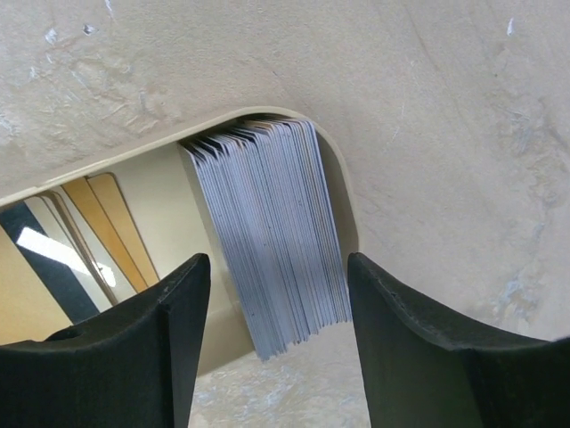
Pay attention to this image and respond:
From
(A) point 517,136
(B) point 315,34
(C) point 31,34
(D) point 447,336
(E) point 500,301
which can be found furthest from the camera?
(E) point 500,301

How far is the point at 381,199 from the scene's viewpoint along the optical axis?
220mm

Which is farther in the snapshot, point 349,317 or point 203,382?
point 203,382

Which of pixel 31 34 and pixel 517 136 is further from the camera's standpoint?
pixel 517 136

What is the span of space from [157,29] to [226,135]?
0.195 feet

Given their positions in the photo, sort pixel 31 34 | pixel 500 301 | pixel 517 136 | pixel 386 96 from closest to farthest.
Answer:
pixel 31 34
pixel 386 96
pixel 517 136
pixel 500 301

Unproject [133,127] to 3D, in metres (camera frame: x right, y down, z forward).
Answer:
(-0.067, -0.038, 0.170)

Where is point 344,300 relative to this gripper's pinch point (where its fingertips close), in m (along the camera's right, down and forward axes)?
(0.026, 0.017, 0.006)

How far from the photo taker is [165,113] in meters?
0.172

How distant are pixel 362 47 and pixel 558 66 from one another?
0.134 m

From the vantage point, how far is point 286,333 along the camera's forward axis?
15.2 centimetres

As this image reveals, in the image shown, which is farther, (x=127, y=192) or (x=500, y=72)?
(x=500, y=72)

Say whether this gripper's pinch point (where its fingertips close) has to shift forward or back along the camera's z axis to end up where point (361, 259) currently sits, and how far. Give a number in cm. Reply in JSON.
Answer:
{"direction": "back", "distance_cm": 1.9}

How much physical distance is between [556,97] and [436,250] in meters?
0.119

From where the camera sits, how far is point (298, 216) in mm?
141

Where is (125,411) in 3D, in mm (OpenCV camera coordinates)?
(-28, 35, 67)

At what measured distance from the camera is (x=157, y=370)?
0.083 meters

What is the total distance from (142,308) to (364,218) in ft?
0.506

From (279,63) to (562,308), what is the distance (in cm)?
29.1

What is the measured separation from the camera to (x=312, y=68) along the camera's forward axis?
18.7 centimetres

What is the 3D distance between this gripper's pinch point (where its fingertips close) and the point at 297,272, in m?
0.009

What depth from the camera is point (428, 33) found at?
0.201 meters

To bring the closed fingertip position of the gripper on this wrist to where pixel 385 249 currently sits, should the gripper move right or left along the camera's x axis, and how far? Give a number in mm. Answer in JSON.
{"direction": "right", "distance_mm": 62}

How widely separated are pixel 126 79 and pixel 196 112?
0.032m

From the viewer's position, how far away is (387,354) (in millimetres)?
90

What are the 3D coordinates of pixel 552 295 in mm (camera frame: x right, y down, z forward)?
(205, 62, 293)

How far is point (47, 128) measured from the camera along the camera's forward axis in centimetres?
15.9
